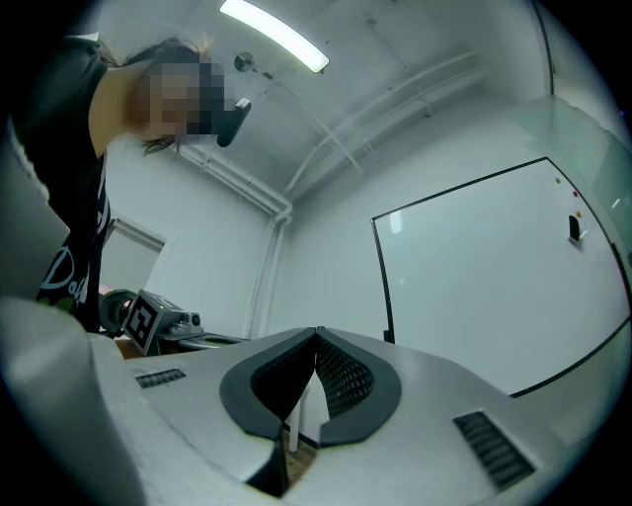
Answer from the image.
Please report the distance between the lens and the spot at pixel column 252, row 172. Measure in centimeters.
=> 198.6 cm
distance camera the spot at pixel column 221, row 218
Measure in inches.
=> 59.5 in
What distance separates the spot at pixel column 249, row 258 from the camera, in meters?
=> 1.594 m
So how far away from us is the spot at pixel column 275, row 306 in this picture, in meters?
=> 1.606 m
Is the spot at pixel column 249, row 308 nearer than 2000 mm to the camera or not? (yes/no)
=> Yes
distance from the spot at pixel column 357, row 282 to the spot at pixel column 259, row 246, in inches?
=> 48.0 in
